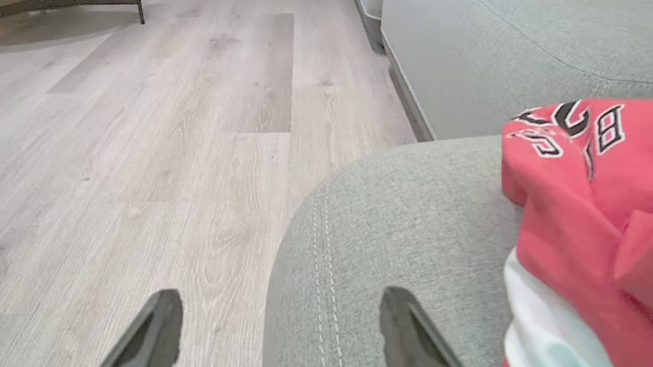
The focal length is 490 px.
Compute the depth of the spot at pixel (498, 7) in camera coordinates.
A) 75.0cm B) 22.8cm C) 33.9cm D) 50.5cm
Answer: A)
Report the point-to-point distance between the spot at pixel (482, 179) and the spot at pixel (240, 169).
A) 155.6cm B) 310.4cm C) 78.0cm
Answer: C)
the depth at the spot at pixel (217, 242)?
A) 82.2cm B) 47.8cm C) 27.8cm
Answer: A)
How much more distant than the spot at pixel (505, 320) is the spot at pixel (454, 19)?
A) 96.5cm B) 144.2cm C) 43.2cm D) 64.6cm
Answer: D)
